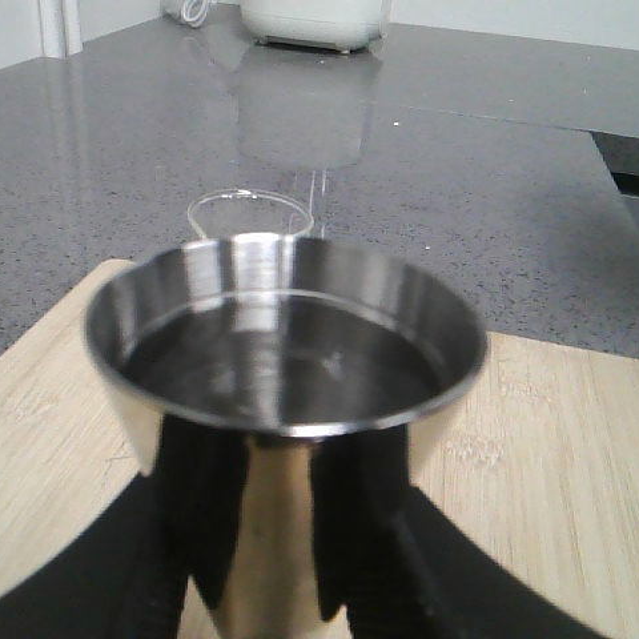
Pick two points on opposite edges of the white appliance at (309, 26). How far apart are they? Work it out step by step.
Physical size ≈ 19.6 cm
Edges: (246, 26), (385, 26)
Size in the image = 385 − 246 = 139 px
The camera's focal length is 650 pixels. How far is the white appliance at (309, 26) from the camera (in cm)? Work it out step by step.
Distance = focal length × physical size / size in the image = 650 × 19.6 / 139 = 91.7 cm
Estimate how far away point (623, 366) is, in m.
0.293
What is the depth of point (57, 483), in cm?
21.4
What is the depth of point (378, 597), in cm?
8.5
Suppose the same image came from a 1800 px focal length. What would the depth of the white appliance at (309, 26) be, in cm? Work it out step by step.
Distance = focal length × physical size / size in the image = 1800 × 19.6 / 139 = 253.8 cm
